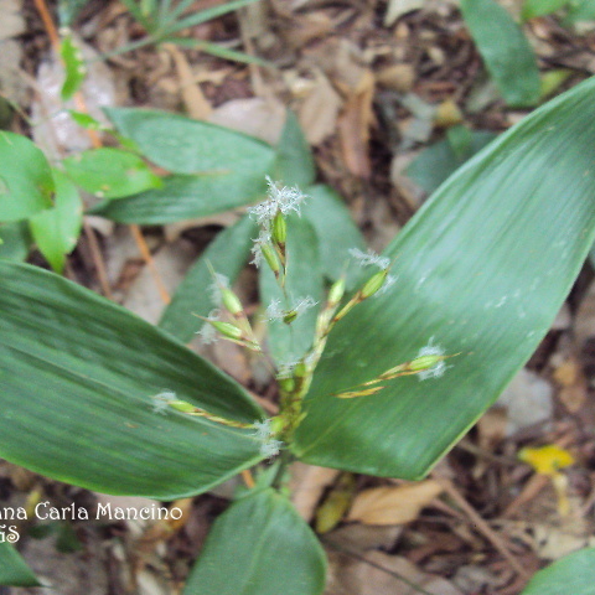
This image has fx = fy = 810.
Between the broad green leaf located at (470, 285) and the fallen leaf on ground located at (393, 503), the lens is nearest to the broad green leaf.
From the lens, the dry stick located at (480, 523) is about 0.342 m away.
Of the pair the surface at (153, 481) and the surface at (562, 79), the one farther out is the surface at (562, 79).
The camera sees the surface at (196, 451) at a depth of 0.249 m.
